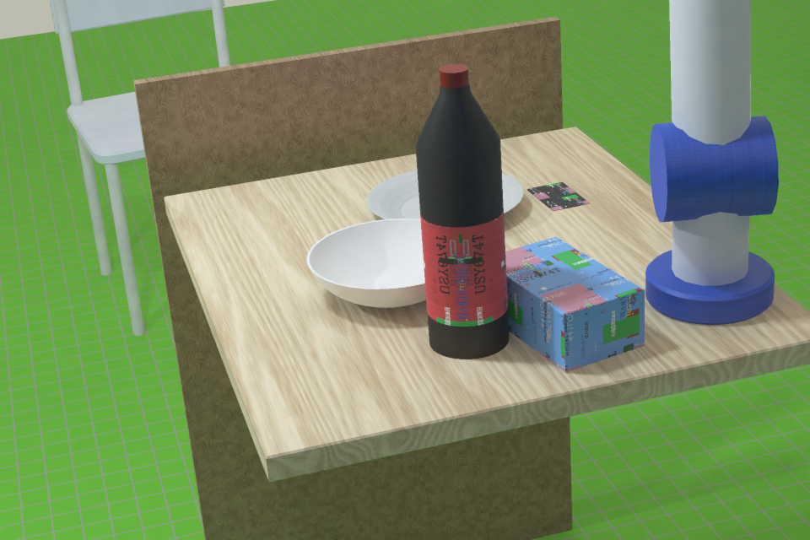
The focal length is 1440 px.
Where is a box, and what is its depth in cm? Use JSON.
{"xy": [571, 305], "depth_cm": 150.0}
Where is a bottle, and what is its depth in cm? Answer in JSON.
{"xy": [462, 224], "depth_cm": 148.3}
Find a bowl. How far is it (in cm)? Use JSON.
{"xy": [372, 263], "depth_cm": 176.5}
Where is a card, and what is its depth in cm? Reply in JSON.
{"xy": [558, 196], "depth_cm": 194.0}
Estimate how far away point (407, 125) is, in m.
2.192
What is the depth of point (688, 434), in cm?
285.6
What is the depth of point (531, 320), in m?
1.548
